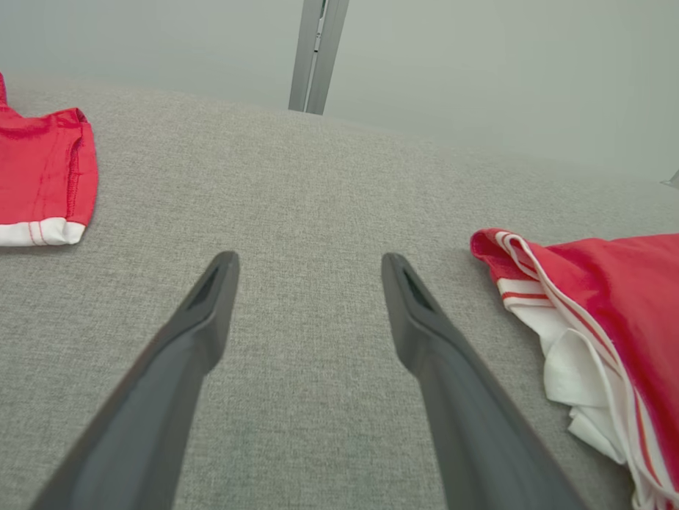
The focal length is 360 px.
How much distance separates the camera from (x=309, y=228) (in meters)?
0.241

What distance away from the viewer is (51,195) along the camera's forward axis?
0.199 metres

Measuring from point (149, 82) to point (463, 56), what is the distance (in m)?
0.610

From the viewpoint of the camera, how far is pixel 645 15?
0.690 meters

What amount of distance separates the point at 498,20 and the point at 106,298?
0.784 meters

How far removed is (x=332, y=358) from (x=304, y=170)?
169mm

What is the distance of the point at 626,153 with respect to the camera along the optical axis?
3.015 ft

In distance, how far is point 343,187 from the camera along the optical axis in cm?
29.0

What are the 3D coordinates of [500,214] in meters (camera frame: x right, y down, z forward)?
(0.136, -0.035, 0.317)

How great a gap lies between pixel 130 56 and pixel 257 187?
22.65 inches

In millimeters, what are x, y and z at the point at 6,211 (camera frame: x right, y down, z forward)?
(-189, -25, 179)

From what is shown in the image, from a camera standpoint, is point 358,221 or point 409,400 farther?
point 358,221

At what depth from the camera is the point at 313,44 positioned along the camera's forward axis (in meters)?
0.650

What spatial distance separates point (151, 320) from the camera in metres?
0.168

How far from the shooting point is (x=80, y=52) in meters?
0.588

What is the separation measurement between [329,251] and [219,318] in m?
0.152

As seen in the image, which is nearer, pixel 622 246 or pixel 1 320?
pixel 1 320

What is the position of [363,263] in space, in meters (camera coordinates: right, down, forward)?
(0.015, 0.005, 0.231)

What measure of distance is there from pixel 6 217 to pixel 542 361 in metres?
0.312

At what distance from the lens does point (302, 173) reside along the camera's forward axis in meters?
0.291

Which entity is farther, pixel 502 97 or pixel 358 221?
pixel 502 97

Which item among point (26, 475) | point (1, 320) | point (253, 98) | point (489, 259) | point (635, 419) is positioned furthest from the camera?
point (253, 98)

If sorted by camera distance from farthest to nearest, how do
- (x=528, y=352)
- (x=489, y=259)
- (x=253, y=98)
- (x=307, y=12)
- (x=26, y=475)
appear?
(x=253, y=98) > (x=307, y=12) > (x=489, y=259) > (x=528, y=352) > (x=26, y=475)
